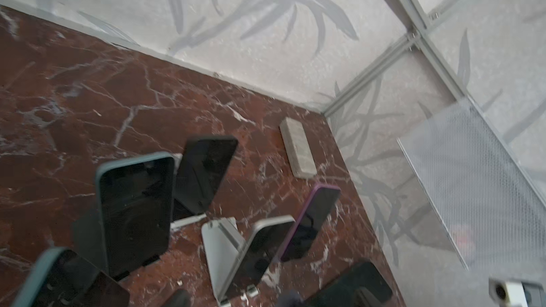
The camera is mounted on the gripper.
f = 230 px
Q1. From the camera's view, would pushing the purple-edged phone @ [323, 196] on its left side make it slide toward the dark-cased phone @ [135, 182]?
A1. No

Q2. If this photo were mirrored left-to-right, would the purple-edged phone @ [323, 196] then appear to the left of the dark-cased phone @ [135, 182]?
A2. Yes

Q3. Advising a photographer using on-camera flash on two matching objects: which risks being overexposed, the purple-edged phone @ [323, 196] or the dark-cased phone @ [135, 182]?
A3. The dark-cased phone

